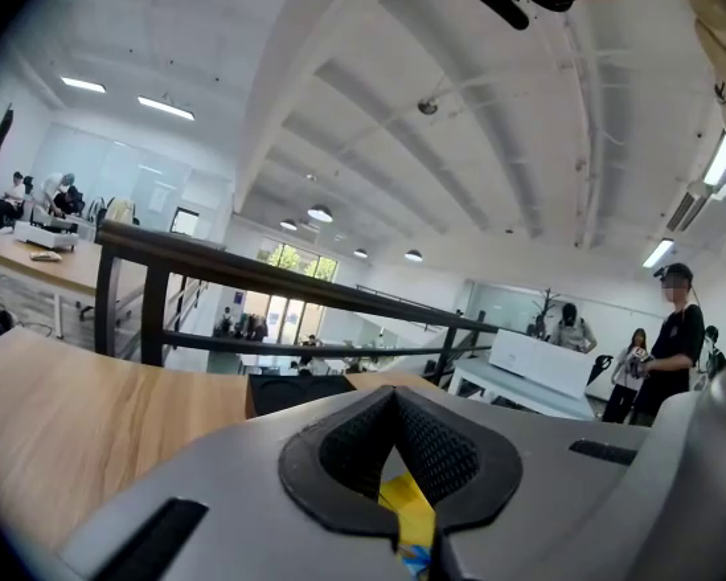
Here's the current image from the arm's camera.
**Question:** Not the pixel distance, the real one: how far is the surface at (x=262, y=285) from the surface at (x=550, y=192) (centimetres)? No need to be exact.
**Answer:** Approximately 457 centimetres.

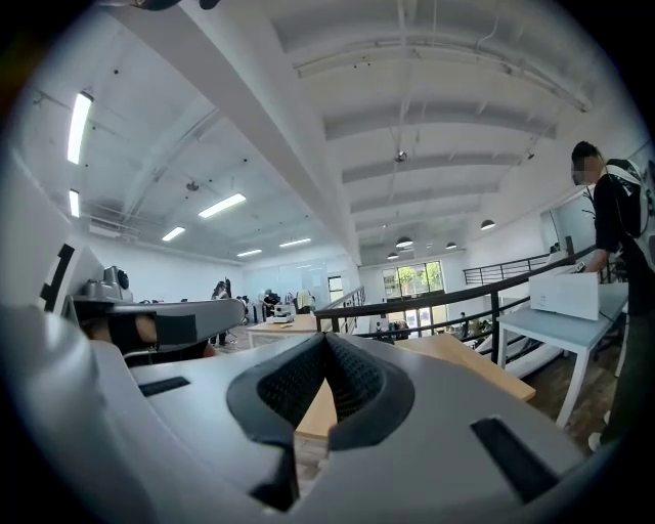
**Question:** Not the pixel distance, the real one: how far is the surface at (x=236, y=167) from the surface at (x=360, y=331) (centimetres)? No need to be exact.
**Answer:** Approximately 443 centimetres.

